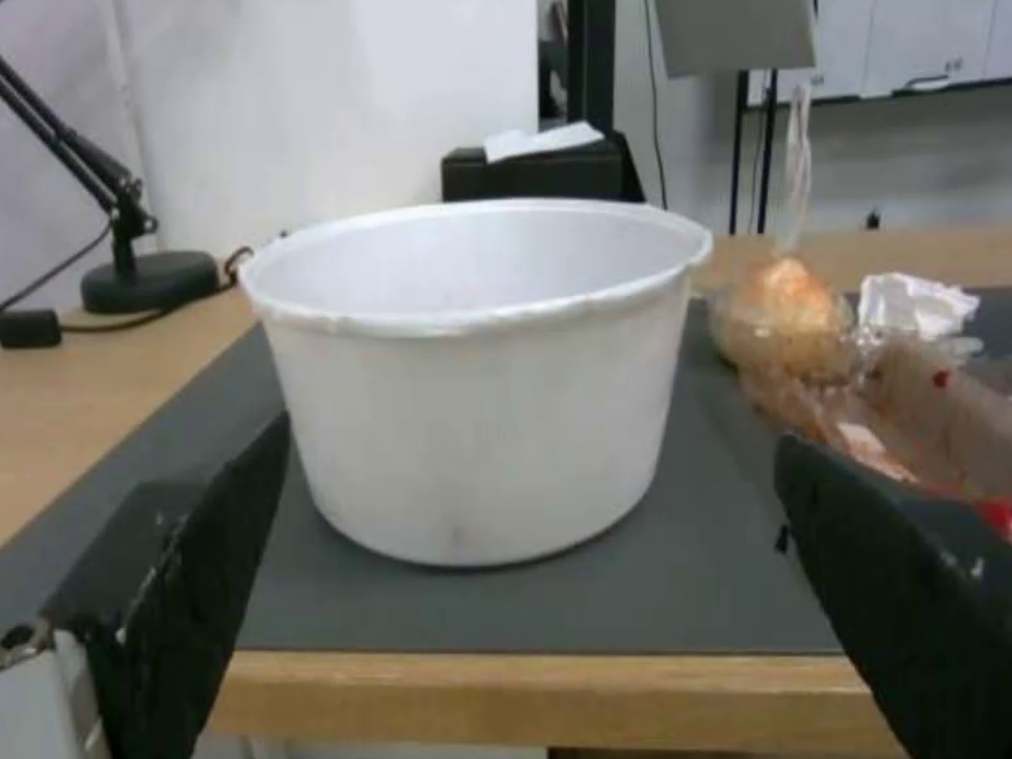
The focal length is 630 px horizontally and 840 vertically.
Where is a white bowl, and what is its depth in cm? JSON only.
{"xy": [480, 375], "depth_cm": 23.0}
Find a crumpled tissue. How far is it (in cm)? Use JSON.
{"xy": [912, 304], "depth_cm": 42.1}
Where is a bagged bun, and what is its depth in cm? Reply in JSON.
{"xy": [784, 314], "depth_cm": 40.3}
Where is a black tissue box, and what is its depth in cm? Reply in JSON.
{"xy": [535, 168], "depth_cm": 66.3}
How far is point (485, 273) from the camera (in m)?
0.433
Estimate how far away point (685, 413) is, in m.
0.393
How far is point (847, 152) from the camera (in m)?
2.694
